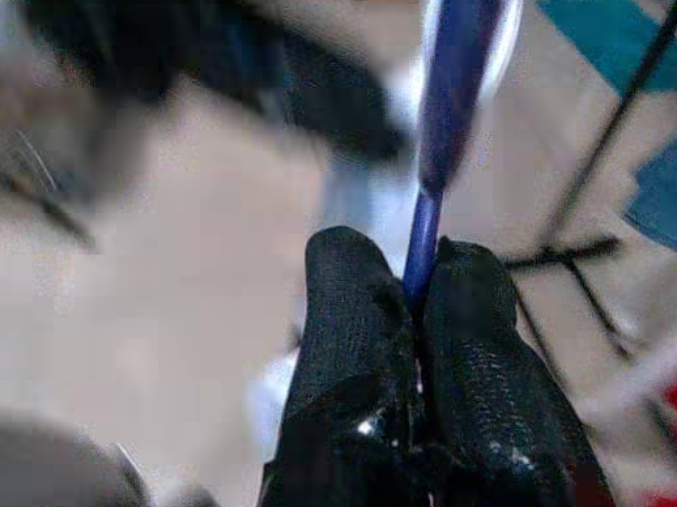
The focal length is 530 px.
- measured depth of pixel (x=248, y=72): 13.0cm
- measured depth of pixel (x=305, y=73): 13.3cm
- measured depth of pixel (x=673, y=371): 66.5cm
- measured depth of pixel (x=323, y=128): 13.7cm
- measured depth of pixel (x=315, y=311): 7.4cm
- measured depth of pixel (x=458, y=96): 7.2cm
